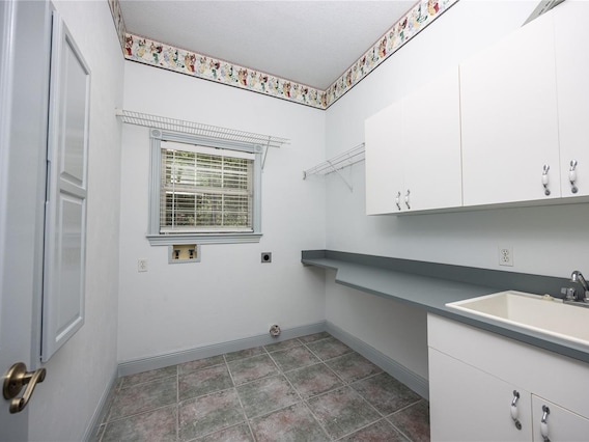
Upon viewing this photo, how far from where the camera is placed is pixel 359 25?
214cm

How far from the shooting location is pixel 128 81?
235 centimetres

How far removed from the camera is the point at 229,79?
271cm

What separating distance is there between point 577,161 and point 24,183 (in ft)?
5.84

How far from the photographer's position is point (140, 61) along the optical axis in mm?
2381

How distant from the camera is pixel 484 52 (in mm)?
1211

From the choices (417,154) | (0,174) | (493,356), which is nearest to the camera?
(0,174)

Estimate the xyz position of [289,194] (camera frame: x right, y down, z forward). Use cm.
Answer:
(-4, -31, 297)

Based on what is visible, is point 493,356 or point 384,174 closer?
point 493,356

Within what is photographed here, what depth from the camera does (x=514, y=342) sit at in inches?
35.1

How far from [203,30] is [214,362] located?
2994 millimetres

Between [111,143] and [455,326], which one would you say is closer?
[455,326]

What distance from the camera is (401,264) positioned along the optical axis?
2.06 meters

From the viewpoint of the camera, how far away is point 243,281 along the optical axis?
2.71m

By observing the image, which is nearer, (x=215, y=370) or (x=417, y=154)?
(x=417, y=154)

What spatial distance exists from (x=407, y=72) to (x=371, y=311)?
7.01 ft

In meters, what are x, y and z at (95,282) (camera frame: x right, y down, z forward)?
(-1.19, 0.37, 1.61)

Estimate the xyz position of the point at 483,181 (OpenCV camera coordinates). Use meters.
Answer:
(0.95, -0.20, 1.22)

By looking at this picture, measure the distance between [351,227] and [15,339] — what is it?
2.43 meters

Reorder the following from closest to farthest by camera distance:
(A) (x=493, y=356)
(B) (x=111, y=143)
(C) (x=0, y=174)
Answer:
(C) (x=0, y=174) < (A) (x=493, y=356) < (B) (x=111, y=143)

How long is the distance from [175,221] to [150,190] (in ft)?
1.14

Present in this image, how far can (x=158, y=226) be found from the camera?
7.86ft

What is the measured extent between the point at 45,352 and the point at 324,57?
2.91 meters
